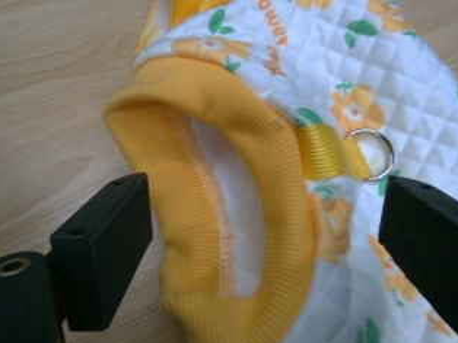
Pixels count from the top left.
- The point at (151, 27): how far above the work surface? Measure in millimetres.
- approximately 0 millimeters
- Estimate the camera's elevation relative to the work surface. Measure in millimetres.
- approximately 138 millimeters
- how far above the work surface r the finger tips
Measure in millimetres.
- approximately 32 millimeters
